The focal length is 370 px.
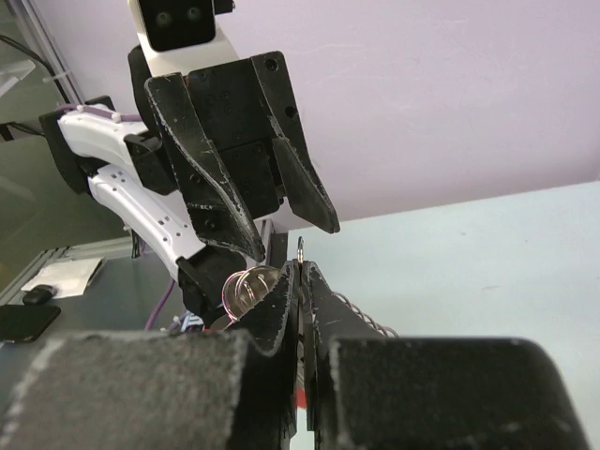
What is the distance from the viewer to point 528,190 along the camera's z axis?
2.584ft

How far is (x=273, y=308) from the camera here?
9.4 cm

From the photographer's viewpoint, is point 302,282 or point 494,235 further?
point 494,235

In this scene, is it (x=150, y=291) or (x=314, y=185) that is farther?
(x=150, y=291)

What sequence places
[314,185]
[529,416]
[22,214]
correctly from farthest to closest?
[22,214] → [314,185] → [529,416]

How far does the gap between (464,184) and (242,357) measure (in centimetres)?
82.8

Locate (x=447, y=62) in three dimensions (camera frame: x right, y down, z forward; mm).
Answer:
(257, -296, 653)

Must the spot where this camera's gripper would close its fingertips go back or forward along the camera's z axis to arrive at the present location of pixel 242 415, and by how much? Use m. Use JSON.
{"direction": "back", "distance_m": 0.113}

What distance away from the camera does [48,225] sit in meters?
0.94

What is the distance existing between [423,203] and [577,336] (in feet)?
1.34

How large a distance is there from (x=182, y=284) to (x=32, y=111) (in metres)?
0.53

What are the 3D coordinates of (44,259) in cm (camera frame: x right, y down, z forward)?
(-61.7, 7.7, 86.1)

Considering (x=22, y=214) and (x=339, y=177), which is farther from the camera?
(x=22, y=214)

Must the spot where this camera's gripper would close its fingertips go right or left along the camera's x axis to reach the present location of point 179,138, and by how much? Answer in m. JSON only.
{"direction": "left", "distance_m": 0.067}

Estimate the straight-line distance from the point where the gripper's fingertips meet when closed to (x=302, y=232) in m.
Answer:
0.62

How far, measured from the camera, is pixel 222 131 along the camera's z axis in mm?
228

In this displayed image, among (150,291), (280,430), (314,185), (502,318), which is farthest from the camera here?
(150,291)

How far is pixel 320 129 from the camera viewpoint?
2.363ft

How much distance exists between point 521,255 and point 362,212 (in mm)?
329

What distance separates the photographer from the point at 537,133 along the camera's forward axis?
722mm

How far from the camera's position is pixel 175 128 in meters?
0.20

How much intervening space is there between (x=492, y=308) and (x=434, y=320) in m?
0.08

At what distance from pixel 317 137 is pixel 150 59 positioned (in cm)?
53.0

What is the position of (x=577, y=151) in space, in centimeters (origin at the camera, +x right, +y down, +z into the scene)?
(55.7, -15.4, 74.1)

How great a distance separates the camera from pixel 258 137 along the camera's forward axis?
0.24 m

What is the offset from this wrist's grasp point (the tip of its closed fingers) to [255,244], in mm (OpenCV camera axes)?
(-24, -8, 38)

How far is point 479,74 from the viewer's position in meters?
0.66
